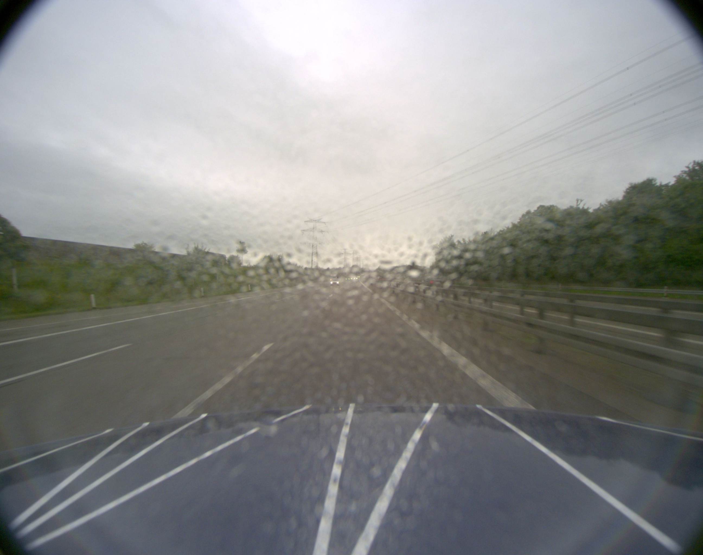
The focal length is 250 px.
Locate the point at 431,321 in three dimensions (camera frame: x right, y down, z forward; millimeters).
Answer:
(2851, 1498, 8955)

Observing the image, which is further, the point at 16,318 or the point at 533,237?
the point at 533,237

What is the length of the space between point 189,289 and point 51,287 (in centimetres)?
1184

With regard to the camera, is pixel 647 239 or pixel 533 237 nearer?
pixel 647 239

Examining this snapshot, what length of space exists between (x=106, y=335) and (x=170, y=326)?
178 cm

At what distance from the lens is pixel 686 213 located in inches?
1067

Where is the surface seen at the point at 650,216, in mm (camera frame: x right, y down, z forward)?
(35055, -7439, 29061)

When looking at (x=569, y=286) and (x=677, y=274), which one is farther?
(x=569, y=286)

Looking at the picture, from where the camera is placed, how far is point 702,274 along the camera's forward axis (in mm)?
24108

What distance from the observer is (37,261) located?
65.9ft

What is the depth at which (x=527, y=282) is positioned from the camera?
43818 millimetres

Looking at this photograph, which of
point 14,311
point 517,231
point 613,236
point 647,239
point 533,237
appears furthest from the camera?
point 517,231

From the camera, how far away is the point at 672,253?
2524 cm

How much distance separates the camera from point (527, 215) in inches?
2368

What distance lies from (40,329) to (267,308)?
8765mm

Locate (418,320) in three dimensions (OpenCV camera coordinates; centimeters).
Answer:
(242, 151, 913)

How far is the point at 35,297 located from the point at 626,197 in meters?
63.8

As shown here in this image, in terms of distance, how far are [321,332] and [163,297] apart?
85.9ft

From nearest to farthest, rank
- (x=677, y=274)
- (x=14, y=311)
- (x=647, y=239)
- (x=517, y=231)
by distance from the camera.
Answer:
(x=14, y=311)
(x=677, y=274)
(x=647, y=239)
(x=517, y=231)

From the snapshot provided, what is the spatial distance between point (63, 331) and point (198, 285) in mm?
24785

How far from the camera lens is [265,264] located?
78.4 m

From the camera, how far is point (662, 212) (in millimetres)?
28769

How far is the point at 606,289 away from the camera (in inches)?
1108
